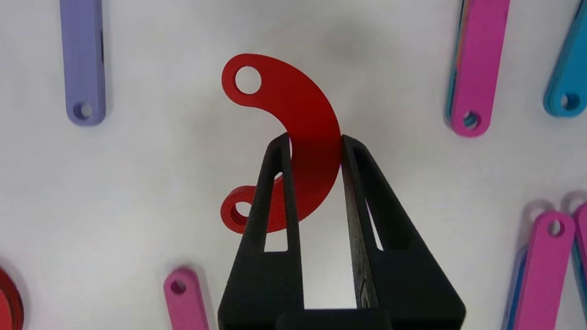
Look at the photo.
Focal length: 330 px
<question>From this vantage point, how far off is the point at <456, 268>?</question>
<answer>18.9 cm</answer>
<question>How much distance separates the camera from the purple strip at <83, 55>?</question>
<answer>17.5 cm</answer>
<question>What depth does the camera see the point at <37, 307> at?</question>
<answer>19.6 cm</answer>
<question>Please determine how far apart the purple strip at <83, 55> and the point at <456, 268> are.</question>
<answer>23.7 cm</answer>
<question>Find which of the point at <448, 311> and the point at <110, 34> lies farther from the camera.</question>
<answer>The point at <110, 34></answer>
